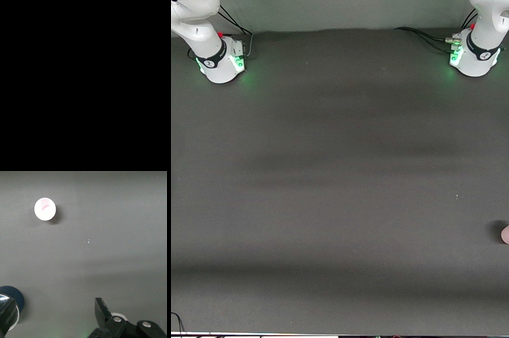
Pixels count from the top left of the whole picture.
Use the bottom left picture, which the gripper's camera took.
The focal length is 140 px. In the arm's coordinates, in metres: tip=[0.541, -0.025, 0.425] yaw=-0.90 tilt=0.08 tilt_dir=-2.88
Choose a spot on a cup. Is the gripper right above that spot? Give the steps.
Cup: at (44, 208)
Where the gripper would land: (65, 254)
Error right in the picture: about -0.071 m
Error up in the picture: about 0.180 m
Picture right, in the arm's axes = (cos(yaw), sin(yaw)) = (cos(-0.90), sin(-0.90)) = (0.622, -0.783)
Picture up, in the arm's axes = (-sin(yaw), cos(yaw)) = (0.783, 0.622)
Move = error right * picture right + error up * picture up = -0.071 * (0.622, -0.783) + 0.180 * (0.783, 0.622) = (0.097, 0.168) m
New position = tip + move = (0.541, -0.025) + (0.097, 0.168) = (0.638, 0.143) m
Distance to move = sqrt(0.097^2 + 0.168^2) = 0.194 m
Lined up (within 0.02 m)? 0.194 >= 0.02, so no
